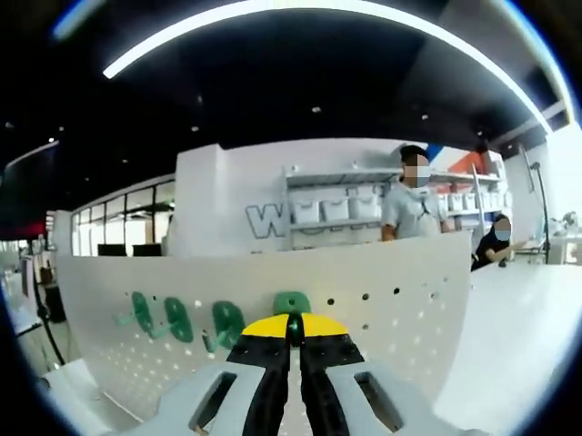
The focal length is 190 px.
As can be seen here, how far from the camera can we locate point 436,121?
2.07 m

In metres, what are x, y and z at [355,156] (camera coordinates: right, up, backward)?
(0.899, 1.015, -2.642)

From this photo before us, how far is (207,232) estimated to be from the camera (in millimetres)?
2409

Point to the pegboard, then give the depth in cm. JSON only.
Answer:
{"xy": [391, 309], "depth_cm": 12.6}

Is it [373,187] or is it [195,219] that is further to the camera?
[373,187]

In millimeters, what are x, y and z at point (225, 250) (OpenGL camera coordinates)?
(-965, -352, -2547)

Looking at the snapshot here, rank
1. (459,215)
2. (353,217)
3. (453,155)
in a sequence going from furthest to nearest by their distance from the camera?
(453,155)
(459,215)
(353,217)

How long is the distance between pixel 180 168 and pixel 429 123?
12.923ft

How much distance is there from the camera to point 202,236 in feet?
7.87

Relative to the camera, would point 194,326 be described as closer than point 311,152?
Yes

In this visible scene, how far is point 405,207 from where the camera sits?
1.11m

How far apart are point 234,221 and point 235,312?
8.764 feet

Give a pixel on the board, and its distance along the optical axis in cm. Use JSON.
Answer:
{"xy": [418, 318], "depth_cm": 12.4}

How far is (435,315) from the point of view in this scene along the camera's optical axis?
123 millimetres

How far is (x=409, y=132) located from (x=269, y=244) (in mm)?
2814

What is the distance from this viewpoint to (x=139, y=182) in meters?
3.07

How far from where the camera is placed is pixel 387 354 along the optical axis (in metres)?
0.12

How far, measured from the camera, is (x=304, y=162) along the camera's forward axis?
267.6 cm

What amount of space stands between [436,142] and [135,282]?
402.9 cm
